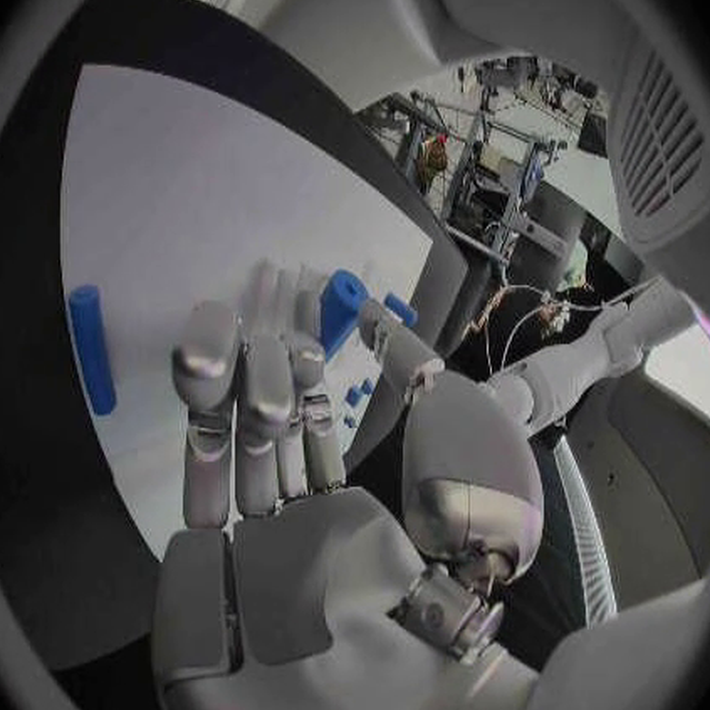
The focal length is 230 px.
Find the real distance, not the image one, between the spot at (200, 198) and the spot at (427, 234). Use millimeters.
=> about 291mm
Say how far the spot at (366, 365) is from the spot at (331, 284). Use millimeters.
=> about 186mm
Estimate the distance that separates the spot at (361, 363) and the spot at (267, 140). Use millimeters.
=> about 246mm
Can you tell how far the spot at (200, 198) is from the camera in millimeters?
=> about 84mm
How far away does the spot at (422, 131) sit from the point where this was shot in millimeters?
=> about 1106mm
